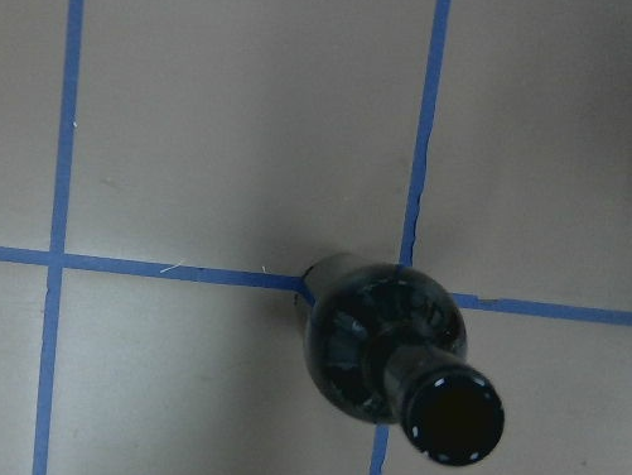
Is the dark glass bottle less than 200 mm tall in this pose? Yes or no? no
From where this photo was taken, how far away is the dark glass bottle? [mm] 226
